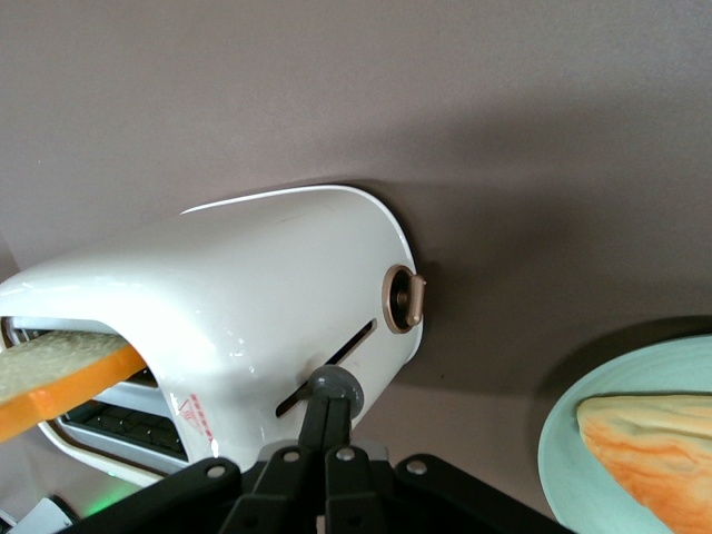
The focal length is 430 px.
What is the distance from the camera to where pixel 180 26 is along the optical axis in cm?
30.5

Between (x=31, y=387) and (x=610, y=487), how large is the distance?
0.318 meters

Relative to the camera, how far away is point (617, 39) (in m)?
0.191

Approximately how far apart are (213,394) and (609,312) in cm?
20.8

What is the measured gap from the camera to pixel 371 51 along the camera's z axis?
24.7 cm

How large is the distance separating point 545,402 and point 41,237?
0.583 m

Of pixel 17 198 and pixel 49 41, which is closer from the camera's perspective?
pixel 49 41

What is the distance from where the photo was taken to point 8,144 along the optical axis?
48.0 centimetres

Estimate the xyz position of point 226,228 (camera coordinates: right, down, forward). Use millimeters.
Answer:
(-67, -20, 214)

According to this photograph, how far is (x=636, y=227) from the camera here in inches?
8.42

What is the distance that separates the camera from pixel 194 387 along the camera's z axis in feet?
0.532

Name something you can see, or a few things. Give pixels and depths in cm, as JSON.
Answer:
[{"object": "round dial", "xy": [403, 300], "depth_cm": 24.4}, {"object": "grey lever button", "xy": [336, 388], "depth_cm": 16.1}]

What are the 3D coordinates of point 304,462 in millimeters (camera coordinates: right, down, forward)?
(-14, 49, 108)

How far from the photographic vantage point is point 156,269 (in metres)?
0.174

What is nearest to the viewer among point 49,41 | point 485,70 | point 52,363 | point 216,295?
point 216,295

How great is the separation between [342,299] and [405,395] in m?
0.156

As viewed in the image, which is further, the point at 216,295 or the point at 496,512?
the point at 216,295

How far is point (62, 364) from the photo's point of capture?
191 mm
